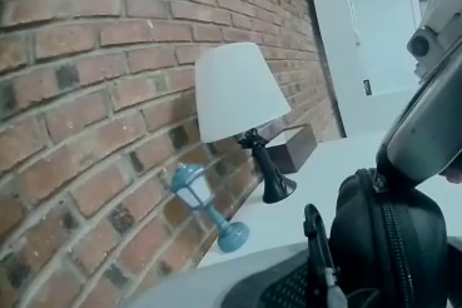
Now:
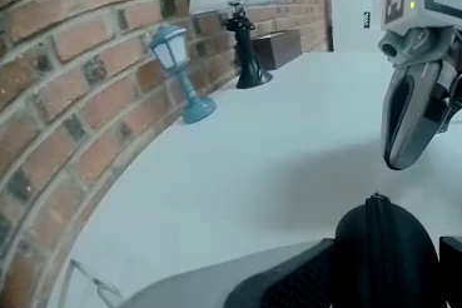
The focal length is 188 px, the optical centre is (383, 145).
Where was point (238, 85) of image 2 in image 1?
[265, 199]
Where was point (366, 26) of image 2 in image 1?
[368, 94]
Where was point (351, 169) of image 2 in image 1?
hidden
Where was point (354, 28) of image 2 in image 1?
[359, 98]
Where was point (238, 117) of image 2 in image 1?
[275, 245]
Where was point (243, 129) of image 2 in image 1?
hidden
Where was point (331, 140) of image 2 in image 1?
hidden
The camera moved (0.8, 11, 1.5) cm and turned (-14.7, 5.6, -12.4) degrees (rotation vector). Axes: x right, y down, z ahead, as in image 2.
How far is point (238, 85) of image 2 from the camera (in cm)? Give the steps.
Same point in image 1: (265, 199)
Lens distortion: too large to triangulate
Depth ≈ 39.9 cm
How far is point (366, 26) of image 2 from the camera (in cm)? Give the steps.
Same point in image 1: (368, 94)
Lens distortion: too large to triangulate
Depth ≈ 135.6 cm
